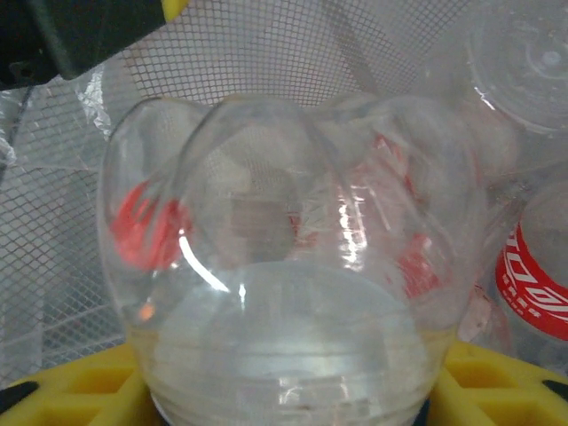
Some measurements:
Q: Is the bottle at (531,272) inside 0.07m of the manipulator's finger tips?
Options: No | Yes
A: No
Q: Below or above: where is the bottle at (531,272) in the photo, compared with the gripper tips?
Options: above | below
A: above
